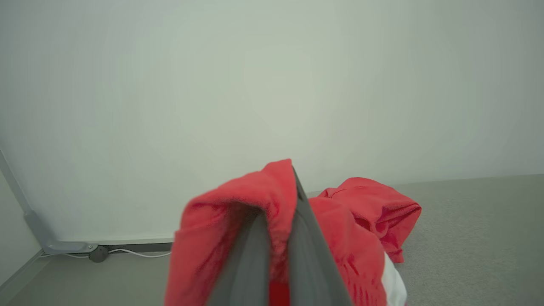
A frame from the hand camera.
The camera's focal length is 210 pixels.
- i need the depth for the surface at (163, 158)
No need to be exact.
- Roughly 25 inches.
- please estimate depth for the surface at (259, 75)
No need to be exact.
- Roughly 22 inches.
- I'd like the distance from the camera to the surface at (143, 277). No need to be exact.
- Roughly 26 inches.
